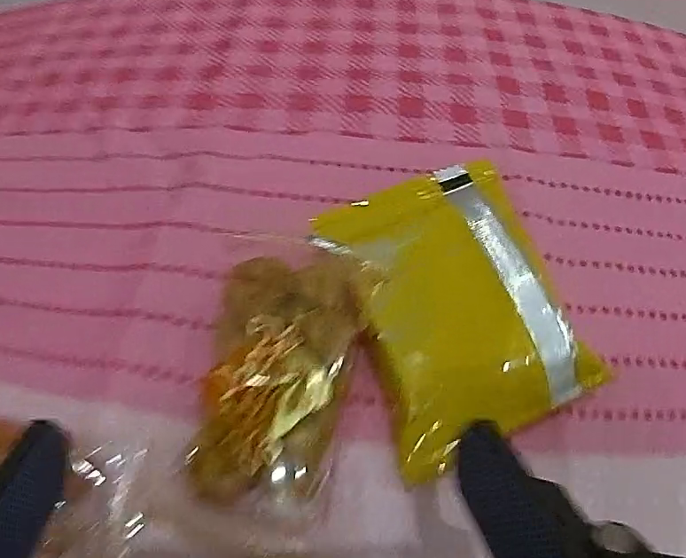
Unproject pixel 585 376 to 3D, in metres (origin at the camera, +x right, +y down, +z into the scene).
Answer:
(0.076, 0.030, 0.157)

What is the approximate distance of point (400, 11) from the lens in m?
0.306

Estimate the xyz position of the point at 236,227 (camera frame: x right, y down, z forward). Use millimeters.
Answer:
(-41, -20, 211)

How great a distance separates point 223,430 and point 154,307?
6.7 cm

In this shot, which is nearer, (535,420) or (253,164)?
(535,420)

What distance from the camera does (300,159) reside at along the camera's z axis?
0.232m

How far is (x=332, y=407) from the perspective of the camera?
0.147 m

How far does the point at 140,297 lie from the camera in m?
0.193

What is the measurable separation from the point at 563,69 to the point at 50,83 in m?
0.297

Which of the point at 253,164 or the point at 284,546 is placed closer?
the point at 284,546

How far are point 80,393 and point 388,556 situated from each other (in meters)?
0.116

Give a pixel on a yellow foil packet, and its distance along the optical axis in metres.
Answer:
(466,295), 0.168 metres

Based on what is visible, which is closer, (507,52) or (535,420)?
(535,420)

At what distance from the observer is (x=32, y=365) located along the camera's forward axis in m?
0.176

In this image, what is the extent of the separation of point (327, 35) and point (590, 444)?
0.809 ft

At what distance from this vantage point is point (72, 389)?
0.562 ft

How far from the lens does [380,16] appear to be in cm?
30.3

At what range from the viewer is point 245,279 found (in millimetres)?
168
